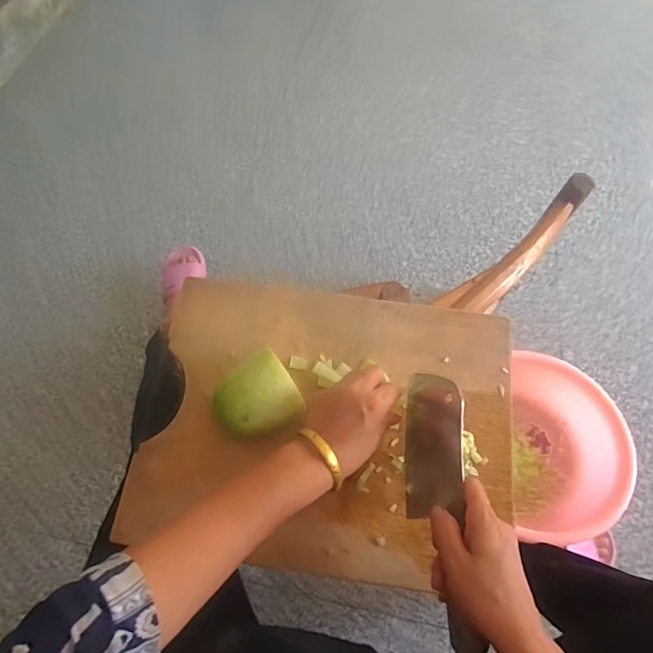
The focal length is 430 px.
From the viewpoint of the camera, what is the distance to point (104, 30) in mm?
1514

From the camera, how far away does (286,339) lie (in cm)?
50.1

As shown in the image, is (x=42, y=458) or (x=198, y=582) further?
(x=42, y=458)

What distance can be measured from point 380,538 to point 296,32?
1691 millimetres

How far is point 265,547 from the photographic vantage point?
1.332 feet

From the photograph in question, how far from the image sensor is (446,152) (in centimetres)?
120.3

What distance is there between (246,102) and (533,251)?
1.092 meters

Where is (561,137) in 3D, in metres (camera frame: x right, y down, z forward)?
(0.636, -0.512, 1.166)

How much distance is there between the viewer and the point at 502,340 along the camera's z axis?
499 mm

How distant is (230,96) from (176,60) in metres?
0.291

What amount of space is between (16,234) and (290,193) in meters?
0.720

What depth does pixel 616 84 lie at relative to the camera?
1231 mm

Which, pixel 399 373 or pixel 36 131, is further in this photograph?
pixel 36 131

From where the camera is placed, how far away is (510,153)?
1.196 metres

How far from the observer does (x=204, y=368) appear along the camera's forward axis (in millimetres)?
478

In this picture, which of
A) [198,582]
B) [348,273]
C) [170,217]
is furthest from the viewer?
[170,217]

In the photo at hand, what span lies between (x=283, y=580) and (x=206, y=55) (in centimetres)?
160.0

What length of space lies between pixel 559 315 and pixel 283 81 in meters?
1.105

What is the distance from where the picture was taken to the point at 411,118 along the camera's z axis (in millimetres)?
1283

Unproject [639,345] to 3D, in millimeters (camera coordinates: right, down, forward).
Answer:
(668, 40, 919)

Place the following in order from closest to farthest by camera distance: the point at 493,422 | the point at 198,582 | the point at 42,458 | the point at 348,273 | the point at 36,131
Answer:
the point at 198,582 < the point at 493,422 < the point at 42,458 < the point at 348,273 < the point at 36,131

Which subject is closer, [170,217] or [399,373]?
[399,373]

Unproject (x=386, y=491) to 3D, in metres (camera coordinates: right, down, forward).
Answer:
(0.060, 0.168, 0.437)
